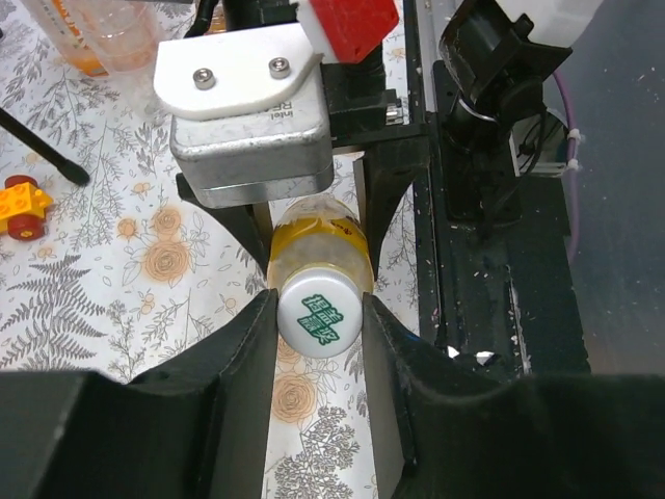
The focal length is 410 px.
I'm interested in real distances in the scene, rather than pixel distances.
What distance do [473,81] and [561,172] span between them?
0.543ft

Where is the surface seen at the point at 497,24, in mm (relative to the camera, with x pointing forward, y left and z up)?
(288, -123, 163)

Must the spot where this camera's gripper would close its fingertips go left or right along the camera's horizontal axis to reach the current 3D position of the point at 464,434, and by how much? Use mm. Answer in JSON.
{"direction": "right", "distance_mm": 18}

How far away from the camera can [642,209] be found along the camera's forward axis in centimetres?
39.2

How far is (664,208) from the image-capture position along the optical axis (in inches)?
15.42

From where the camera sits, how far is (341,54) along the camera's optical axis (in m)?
0.099

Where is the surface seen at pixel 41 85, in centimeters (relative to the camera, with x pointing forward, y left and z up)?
(46.9, 33.0, 19.5)

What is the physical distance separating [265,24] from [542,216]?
1.087 ft

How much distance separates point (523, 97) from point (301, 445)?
1.054 feet

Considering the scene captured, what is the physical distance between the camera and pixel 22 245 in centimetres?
39.4

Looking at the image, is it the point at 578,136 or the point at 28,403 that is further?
the point at 578,136

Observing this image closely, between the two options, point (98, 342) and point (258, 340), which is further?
point (98, 342)

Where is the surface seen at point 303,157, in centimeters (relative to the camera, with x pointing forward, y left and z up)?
(10.6, 0.5, 2.5)

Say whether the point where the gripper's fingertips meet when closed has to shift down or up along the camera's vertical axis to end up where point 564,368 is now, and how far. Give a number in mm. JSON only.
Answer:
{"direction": "down", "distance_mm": 79}

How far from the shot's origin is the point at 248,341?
3.80 inches

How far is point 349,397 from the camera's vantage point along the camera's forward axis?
33.5 cm

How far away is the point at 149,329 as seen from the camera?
0.360 metres

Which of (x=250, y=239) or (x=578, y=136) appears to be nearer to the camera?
(x=250, y=239)

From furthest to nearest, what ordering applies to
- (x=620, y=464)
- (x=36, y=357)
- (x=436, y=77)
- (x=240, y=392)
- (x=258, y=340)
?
(x=436, y=77)
(x=36, y=357)
(x=258, y=340)
(x=240, y=392)
(x=620, y=464)

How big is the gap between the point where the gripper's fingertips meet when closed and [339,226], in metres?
0.057

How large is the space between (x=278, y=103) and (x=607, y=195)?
414mm

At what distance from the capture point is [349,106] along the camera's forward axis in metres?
0.106

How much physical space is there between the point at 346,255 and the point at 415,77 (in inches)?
14.32

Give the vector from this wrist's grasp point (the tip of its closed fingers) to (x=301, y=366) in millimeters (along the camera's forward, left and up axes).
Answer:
(196, 18, -78)

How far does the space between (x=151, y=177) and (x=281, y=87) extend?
0.359m

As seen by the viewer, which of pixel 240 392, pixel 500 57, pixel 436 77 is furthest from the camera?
pixel 436 77

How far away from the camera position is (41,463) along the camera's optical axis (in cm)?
3.1
